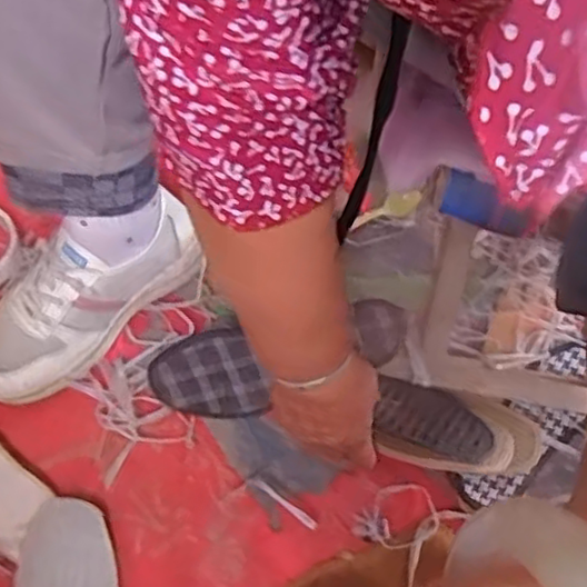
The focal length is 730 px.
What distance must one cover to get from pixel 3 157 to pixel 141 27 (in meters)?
0.257

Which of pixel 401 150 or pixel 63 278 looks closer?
pixel 401 150

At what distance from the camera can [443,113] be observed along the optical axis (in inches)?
17.88

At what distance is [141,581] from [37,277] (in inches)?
10.45

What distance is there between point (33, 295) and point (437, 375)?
13.86 inches

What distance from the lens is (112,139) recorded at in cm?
53.2

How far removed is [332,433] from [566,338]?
0.281 metres

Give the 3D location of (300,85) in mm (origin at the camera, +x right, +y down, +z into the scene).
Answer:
(4, -86, 331)

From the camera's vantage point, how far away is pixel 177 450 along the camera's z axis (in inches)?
24.55

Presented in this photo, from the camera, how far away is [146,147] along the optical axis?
22.54 inches

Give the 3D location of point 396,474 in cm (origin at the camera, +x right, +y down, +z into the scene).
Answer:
(9.1, 16.0, 61.4)

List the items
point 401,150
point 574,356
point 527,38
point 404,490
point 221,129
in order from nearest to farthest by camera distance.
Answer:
point 527,38 < point 221,129 < point 401,150 < point 404,490 < point 574,356

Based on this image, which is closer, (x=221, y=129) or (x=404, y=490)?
(x=221, y=129)

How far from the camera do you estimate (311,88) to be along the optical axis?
1.106 ft

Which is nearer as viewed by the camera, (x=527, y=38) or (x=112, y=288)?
(x=527, y=38)

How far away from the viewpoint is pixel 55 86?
18.66 inches

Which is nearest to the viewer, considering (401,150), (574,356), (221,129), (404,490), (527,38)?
(527,38)

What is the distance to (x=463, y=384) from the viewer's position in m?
0.643

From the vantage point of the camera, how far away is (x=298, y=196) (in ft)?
1.248

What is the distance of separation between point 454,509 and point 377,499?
2.60 inches

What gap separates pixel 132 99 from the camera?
0.513 metres

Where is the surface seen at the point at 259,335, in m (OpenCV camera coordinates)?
(-0.020, 0.029, 0.457)

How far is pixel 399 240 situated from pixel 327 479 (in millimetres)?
275
